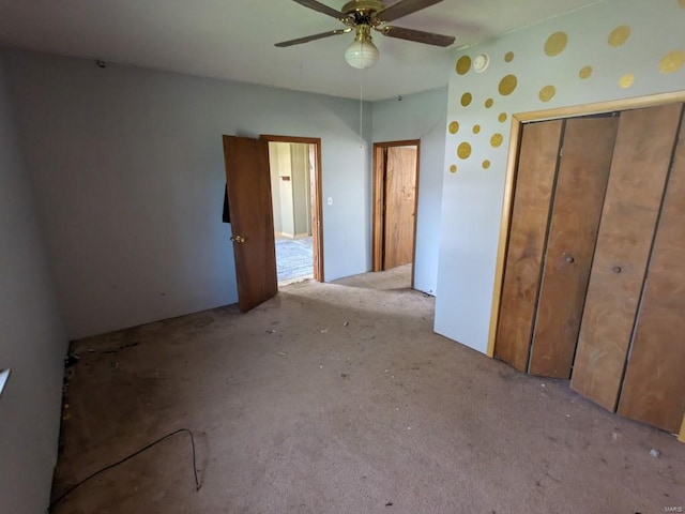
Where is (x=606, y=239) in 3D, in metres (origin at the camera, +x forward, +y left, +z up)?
(2.11, -1.65, 0.11)

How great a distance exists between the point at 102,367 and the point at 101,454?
3.39 feet

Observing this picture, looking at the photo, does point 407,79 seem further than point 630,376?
Yes

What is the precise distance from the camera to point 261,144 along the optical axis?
3771 mm

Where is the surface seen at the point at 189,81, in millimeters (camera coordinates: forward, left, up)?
(3299, 1495, 1715)

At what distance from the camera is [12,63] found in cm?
254

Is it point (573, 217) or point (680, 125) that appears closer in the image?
point (680, 125)

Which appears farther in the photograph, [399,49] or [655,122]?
[399,49]

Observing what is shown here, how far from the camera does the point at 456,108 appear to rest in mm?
2754

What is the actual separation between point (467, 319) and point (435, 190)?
5.86 ft

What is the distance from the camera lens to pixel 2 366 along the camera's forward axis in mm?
1440

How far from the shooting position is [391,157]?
16.3 feet

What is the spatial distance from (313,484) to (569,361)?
2.03 metres

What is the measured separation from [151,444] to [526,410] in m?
2.36

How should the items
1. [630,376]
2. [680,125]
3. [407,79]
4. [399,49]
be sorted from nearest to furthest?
[680,125] < [630,376] < [399,49] < [407,79]

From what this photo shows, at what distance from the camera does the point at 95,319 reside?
322 cm

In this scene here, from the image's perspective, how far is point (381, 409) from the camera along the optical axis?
225 centimetres

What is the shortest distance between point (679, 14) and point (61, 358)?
178 inches

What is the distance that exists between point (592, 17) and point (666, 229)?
130 centimetres

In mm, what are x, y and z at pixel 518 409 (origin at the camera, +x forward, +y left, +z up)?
(2246, -1175, -1018)

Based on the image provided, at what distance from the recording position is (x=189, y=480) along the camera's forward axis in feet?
5.74

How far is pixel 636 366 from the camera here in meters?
2.08

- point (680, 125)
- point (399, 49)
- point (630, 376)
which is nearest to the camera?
point (680, 125)
